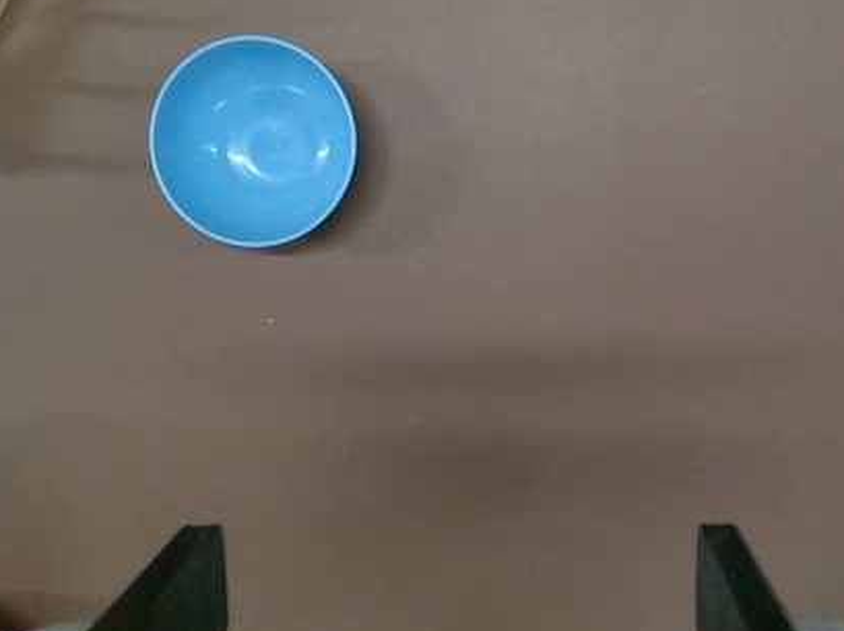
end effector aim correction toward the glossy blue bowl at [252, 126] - left: 17.0 centimetres / up: 10.6 centimetres
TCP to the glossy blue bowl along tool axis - 39.6 centimetres
